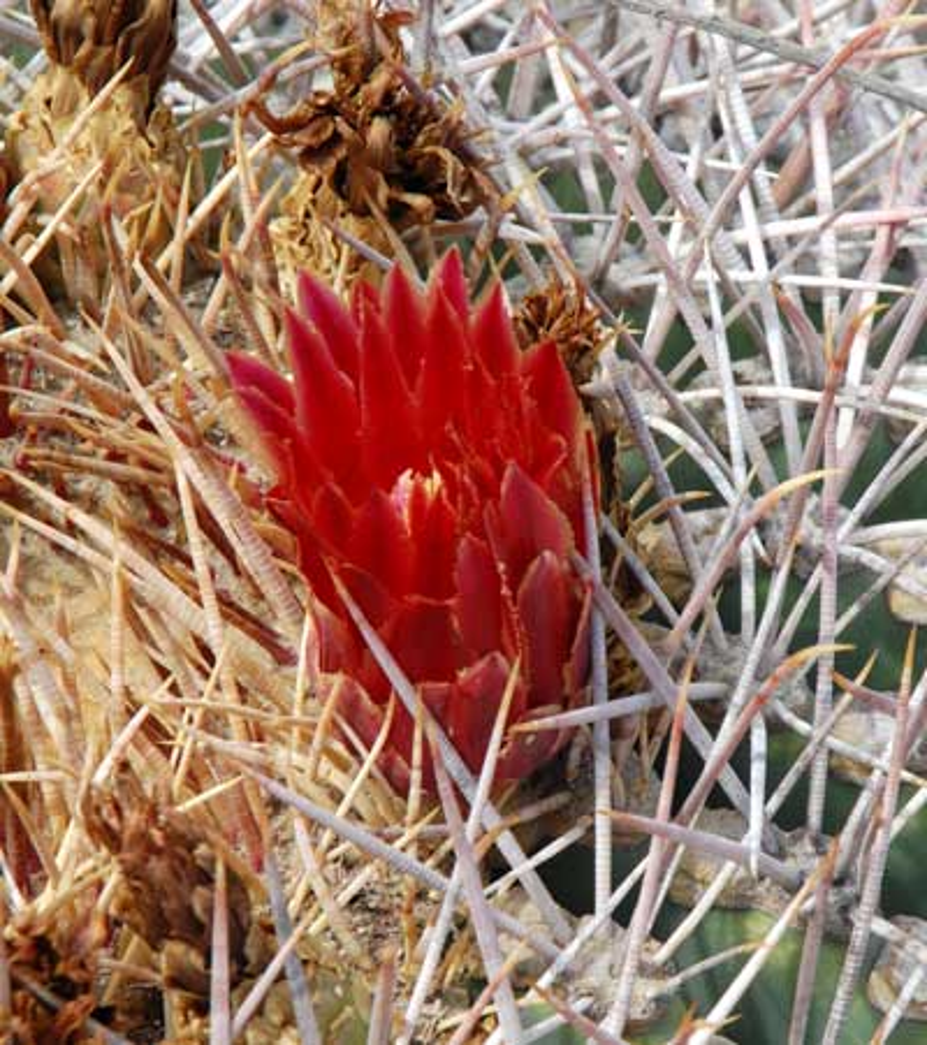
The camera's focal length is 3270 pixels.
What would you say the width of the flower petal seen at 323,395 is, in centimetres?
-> 0.5 cm.
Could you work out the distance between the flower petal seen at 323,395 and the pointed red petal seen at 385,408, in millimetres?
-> 6 mm.
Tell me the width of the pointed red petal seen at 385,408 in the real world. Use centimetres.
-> 0.5 cm.
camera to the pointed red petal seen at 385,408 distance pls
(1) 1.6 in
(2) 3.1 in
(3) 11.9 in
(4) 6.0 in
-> 3
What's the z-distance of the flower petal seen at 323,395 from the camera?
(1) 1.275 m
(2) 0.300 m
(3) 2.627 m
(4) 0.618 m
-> 2
